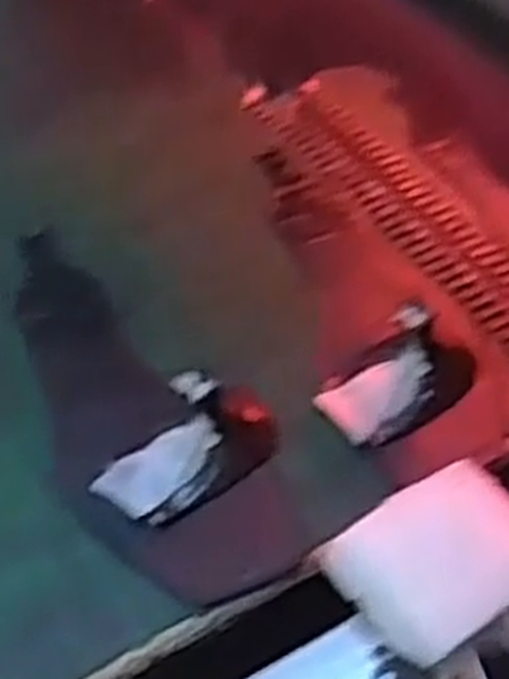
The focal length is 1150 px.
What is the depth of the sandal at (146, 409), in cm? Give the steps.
Edge pixels: (13, 309), (304, 556)
Actual span ≈ 17.3 cm
Span in pixels = √((304 - 13)² + (556 - 309)²) = 382 px
Distance from the camera = focal length × actual span / span in pixels = 1150 × 17.3 / 382 = 52.1 cm
